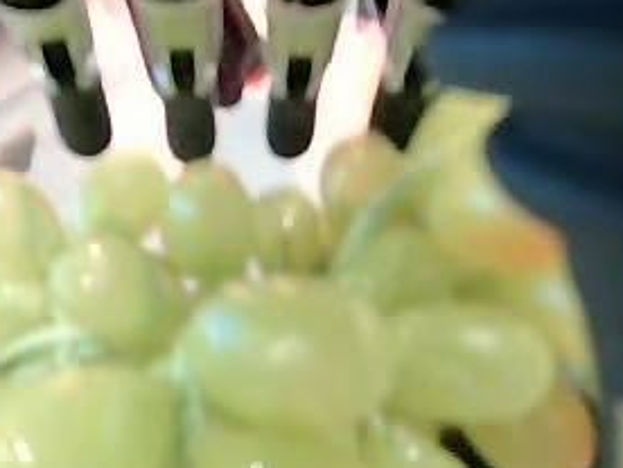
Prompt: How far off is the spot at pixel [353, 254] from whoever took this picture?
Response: 0.133m

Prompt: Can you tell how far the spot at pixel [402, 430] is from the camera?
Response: 0.113m

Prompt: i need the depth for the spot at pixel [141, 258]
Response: 0.126m

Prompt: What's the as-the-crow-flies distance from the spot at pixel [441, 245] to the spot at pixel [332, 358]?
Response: 0.037m

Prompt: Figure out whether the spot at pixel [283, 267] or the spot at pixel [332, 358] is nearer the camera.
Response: the spot at pixel [332, 358]

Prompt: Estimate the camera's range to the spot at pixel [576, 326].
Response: 0.119m

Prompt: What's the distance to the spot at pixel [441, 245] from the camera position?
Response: 0.128m

